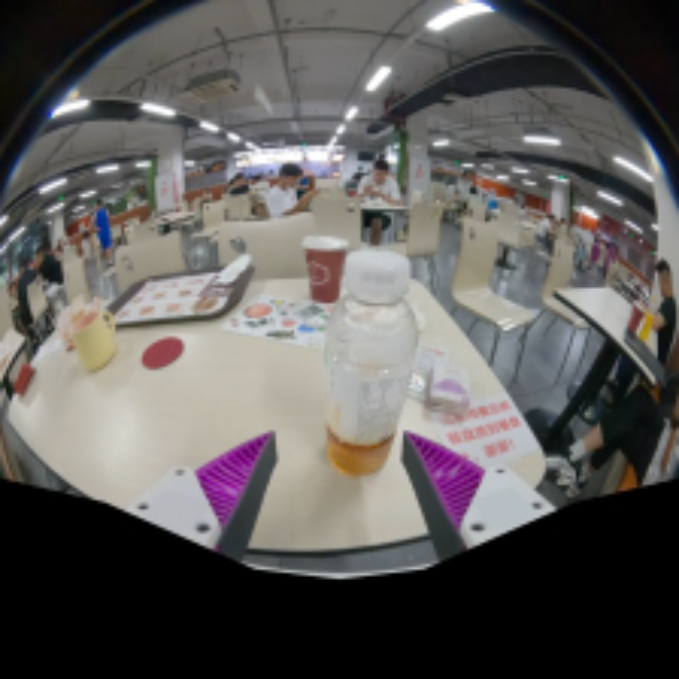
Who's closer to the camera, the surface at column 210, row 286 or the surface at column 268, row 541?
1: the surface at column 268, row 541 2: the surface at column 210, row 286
1
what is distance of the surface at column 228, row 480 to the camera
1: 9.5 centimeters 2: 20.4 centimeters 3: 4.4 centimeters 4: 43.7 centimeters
1
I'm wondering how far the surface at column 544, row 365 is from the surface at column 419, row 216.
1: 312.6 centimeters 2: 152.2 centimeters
2
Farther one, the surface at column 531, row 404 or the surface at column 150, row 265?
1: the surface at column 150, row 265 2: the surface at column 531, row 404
2
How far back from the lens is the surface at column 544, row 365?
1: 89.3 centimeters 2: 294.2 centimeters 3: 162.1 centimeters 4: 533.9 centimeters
3
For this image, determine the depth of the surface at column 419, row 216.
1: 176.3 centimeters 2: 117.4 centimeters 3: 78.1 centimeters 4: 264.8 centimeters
1
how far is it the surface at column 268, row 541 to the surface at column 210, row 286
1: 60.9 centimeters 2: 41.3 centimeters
1
